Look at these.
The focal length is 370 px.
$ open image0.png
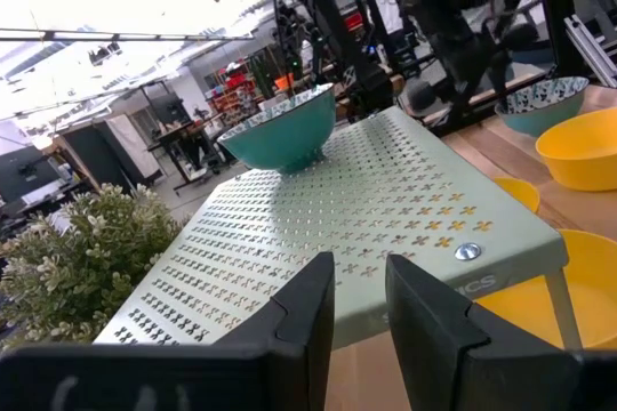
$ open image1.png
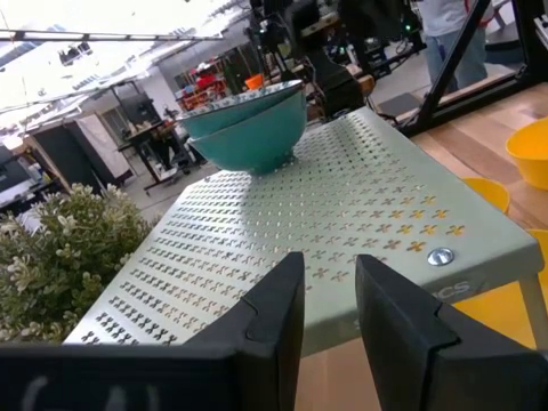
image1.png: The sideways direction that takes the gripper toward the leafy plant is left.
